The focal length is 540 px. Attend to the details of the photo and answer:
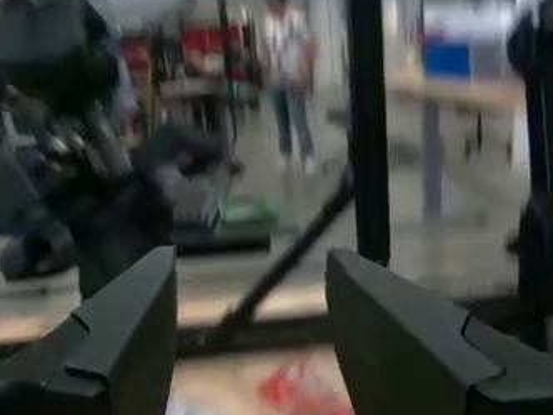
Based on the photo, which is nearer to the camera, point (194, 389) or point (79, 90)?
point (79, 90)

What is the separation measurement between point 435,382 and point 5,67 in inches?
12.79

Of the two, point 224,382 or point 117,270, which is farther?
point 224,382

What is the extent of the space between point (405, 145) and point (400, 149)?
6.0 centimetres

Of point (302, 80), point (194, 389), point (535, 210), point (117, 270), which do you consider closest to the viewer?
point (117, 270)

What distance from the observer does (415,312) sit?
81mm

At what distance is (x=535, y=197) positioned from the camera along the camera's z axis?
777 mm

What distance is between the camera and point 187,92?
411.8 centimetres

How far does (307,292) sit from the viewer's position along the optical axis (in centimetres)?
90.4

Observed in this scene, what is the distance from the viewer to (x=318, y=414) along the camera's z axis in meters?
0.63

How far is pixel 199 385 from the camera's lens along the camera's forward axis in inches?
27.23

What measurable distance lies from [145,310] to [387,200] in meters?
0.68

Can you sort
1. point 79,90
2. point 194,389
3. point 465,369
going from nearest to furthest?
point 465,369 < point 79,90 < point 194,389

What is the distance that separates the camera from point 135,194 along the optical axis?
1.164 feet

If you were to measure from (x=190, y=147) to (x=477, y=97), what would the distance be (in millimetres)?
2106

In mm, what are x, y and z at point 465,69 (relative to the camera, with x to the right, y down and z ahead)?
(837, -624, 2515)

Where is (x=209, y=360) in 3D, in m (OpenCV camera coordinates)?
(-0.095, 0.209, 0.744)

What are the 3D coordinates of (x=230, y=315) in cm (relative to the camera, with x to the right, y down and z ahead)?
(-6.7, 15.1, 76.2)

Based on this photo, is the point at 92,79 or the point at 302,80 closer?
the point at 92,79

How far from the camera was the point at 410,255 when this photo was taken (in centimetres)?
334.4

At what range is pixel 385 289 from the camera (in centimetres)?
8.9

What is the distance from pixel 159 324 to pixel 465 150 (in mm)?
5373

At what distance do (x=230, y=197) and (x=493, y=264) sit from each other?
2.31 metres
